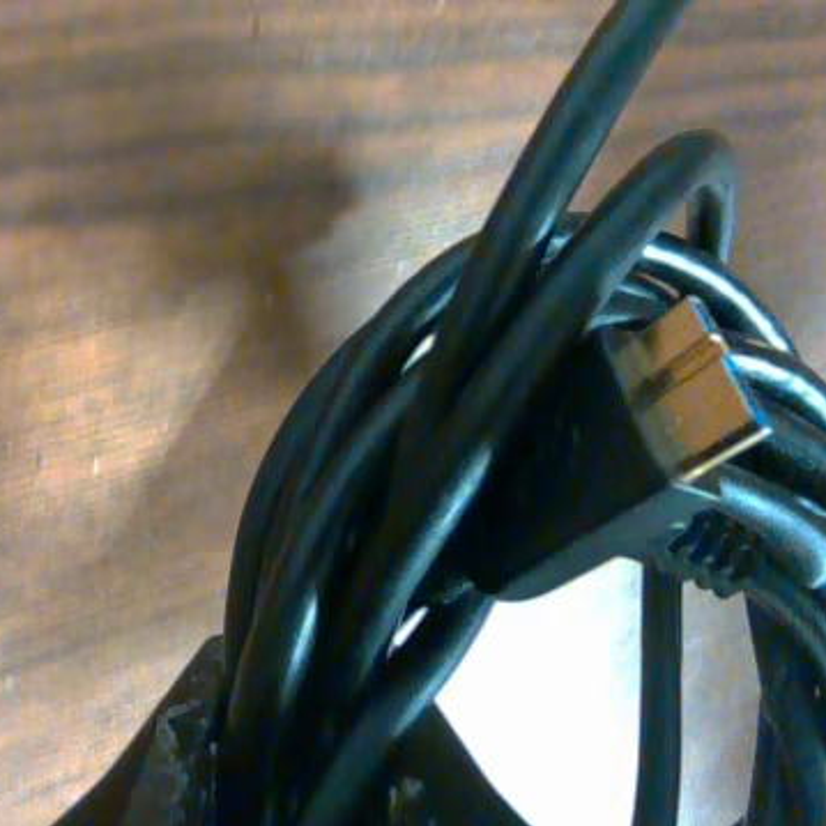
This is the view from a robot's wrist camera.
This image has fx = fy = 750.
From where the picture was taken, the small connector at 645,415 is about 7 cm away.
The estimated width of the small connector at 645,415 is 2 cm.
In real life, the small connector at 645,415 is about 4 cm long.
